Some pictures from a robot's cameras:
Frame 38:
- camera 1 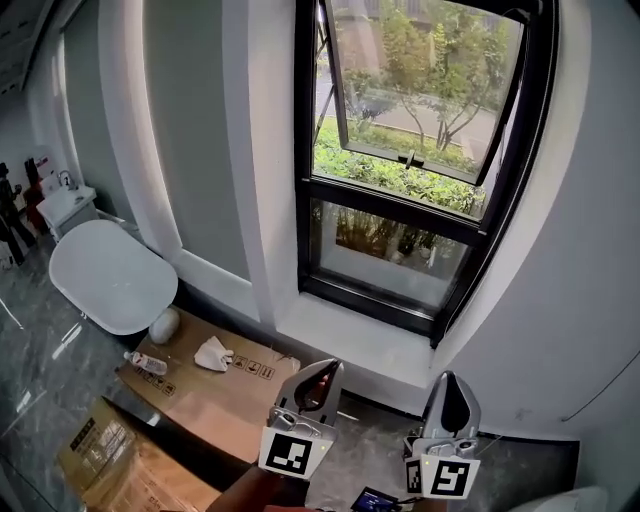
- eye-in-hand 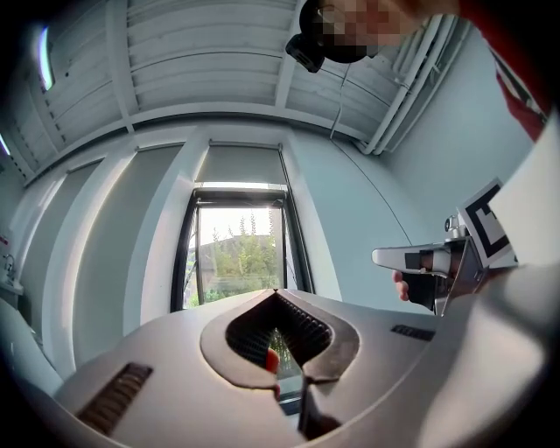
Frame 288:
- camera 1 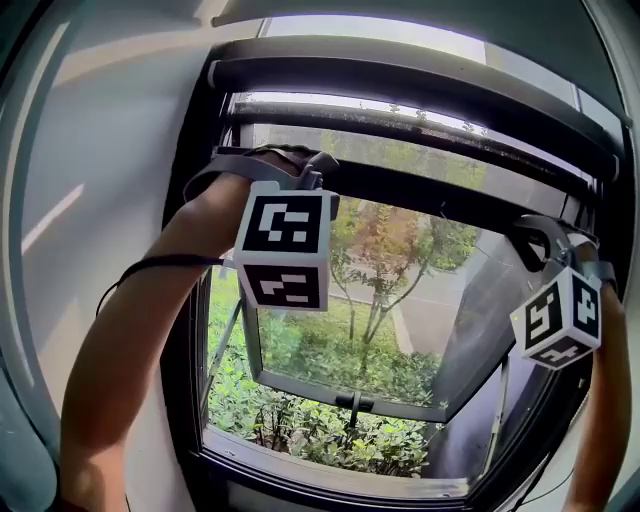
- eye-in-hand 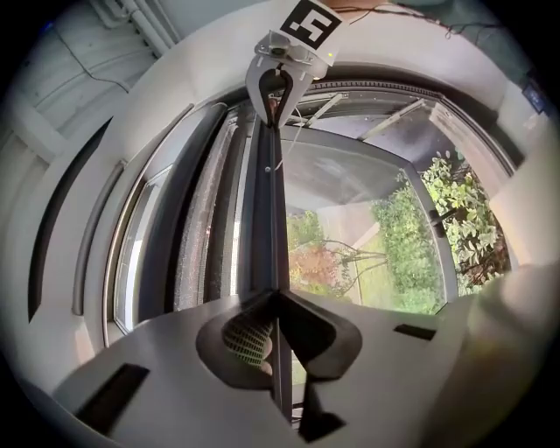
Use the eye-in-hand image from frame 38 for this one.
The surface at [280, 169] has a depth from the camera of 114 cm.
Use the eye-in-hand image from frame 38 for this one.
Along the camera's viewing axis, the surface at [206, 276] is 91 cm out.
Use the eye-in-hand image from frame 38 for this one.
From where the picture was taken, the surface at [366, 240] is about 63 cm away.
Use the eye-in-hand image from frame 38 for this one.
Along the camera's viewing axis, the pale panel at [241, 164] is 107 cm out.
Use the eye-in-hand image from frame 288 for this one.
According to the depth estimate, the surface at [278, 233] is 13 cm from the camera.
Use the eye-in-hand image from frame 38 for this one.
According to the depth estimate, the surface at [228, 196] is 94 cm from the camera.
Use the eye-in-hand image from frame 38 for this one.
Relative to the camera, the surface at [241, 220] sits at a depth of 103 cm.
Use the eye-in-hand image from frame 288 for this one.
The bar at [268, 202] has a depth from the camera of 13 cm.
